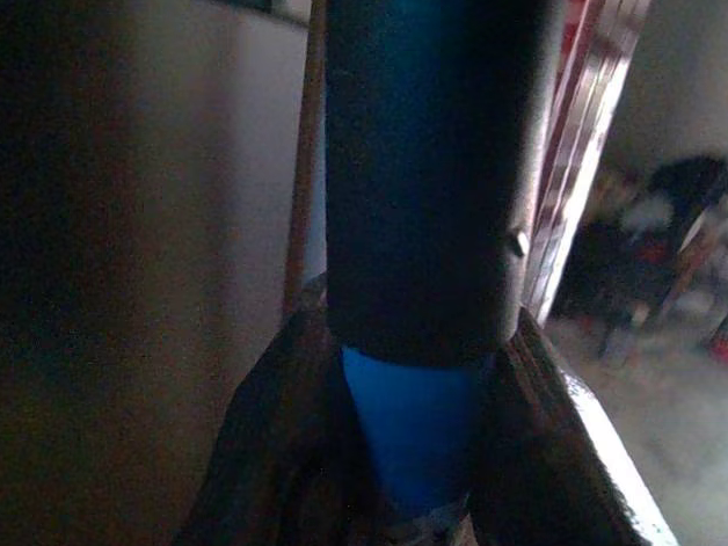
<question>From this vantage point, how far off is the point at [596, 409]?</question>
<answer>63 mm</answer>
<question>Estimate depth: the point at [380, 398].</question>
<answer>62 mm</answer>
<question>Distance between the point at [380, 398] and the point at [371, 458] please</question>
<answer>10 mm</answer>
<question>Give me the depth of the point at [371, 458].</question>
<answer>65 mm</answer>
